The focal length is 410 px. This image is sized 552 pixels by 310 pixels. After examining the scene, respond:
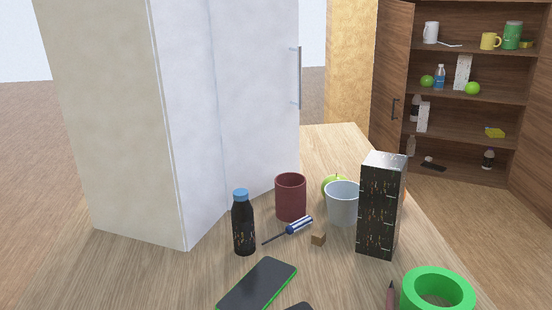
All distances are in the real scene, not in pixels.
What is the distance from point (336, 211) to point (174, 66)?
44.5cm

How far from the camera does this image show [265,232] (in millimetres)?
892

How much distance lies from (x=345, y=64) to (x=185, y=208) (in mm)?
1587

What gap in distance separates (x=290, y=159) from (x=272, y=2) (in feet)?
1.291

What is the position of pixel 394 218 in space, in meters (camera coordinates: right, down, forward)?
(0.218, 0.116, 0.747)

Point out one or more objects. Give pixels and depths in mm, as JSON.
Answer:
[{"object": "marker", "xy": [390, 302], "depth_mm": 679}, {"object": "bottle", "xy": [242, 223], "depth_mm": 785}, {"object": "box", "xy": [380, 203], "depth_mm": 748}, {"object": "mug", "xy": [290, 197], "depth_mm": 891}]

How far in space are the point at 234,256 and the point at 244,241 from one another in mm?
43

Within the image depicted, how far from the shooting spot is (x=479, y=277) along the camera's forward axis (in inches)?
68.45

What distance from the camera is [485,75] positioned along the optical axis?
2435 mm

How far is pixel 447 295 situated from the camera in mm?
695

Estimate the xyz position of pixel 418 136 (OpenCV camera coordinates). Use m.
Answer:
(0.973, -0.126, 2.772)

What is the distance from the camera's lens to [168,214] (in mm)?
812

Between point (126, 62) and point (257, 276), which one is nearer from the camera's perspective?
point (126, 62)

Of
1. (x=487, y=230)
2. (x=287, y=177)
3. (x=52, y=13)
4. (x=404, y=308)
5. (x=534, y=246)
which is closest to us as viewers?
(x=404, y=308)

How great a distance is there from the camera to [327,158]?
120.4cm

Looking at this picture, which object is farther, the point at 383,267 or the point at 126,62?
the point at 383,267

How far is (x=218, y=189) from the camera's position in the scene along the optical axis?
0.919m

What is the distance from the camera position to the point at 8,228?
86.16 inches
